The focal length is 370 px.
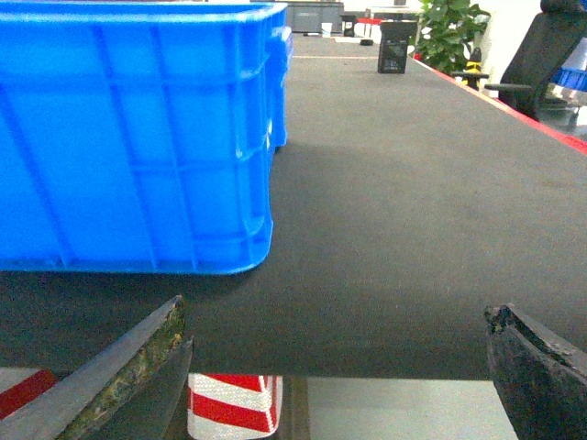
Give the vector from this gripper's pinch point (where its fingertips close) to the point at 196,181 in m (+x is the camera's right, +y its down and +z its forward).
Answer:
(-0.074, -0.052, 0.131)

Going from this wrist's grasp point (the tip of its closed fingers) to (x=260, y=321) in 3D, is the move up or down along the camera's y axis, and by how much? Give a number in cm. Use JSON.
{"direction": "down", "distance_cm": 4.0}

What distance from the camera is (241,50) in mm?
201

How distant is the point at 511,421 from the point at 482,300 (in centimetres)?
18.7

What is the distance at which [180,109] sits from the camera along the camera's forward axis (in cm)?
20.8

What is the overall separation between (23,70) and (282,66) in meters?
0.204

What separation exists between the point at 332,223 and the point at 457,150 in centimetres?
28.7

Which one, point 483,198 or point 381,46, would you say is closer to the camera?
point 483,198

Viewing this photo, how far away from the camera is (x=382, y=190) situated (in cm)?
40.6

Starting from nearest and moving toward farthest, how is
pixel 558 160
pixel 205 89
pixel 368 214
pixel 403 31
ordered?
pixel 205 89
pixel 368 214
pixel 558 160
pixel 403 31

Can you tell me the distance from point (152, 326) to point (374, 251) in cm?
23.9

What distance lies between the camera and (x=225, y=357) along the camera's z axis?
0.243 metres

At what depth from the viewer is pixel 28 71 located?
0.196m

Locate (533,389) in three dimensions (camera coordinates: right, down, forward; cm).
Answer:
(5.1, 3.5, 8.0)

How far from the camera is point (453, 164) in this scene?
0.476 m

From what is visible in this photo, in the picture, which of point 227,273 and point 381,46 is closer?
point 227,273

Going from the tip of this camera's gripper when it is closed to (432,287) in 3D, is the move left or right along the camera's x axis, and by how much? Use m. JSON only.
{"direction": "right", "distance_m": 0.088}

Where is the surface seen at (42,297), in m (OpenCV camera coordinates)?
(-0.180, 0.049, 0.256)

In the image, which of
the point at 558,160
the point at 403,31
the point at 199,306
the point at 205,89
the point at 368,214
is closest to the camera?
the point at 205,89

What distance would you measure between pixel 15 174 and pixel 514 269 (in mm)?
355

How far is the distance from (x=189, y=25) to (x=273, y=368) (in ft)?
0.683

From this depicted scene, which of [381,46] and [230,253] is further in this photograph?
[381,46]

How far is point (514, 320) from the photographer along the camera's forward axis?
0.091 m

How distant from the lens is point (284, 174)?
44.2 centimetres

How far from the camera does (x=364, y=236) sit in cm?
32.2

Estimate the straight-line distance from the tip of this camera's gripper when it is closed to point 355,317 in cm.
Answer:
15.4

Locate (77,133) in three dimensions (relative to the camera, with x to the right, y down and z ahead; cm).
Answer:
(-13.0, -5.5, 21.4)
